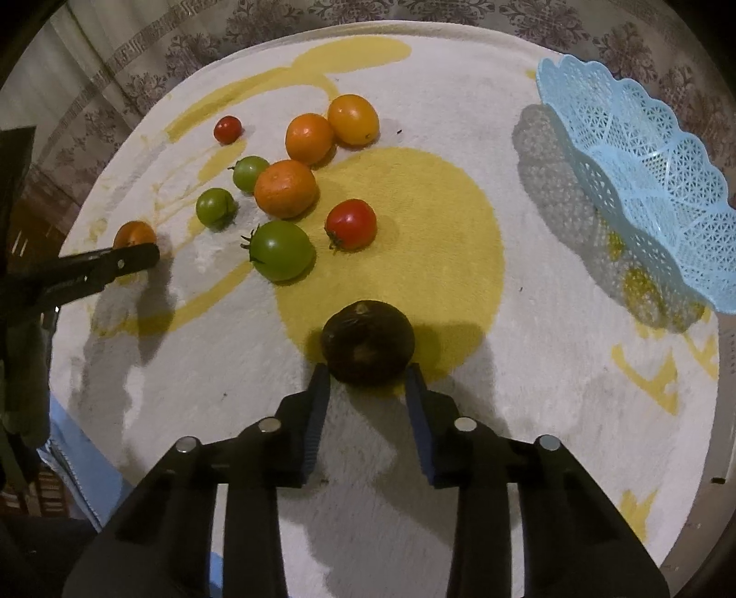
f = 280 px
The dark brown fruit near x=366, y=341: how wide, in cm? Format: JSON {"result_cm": 4.0}
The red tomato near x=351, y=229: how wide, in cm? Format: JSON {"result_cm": 2.7}
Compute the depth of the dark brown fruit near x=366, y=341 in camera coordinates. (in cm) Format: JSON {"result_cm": 11.4}
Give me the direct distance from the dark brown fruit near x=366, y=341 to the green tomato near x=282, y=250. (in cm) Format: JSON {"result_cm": 6.4}
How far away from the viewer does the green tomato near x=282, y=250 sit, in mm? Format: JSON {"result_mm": 138}
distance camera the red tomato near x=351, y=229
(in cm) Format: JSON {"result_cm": 14.3}
